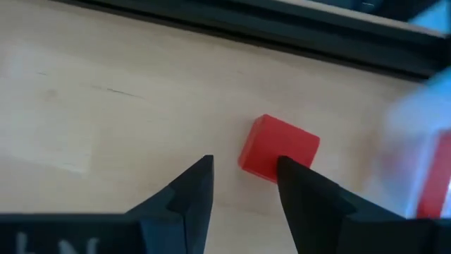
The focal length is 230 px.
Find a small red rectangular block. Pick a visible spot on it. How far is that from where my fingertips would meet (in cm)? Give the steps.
Where the fingertips would meet: at (246, 164), depth ≈ 10.9 cm
Small red rectangular block: at (277, 140), depth ≈ 11.5 cm
Ahead = object depth − fingertip depth = 11.5 − 10.9 = 0.6 cm
Right of the fingertips ≈ 1.6 cm
Down from the fingertips ≈ -1.1 cm
Distance = √(ahead² + right² + down²) = √(0.6² + 1.6² + (-1.1)²) = 2.0 cm
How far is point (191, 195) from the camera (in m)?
0.066
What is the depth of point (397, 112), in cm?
14.2
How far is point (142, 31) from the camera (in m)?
0.140
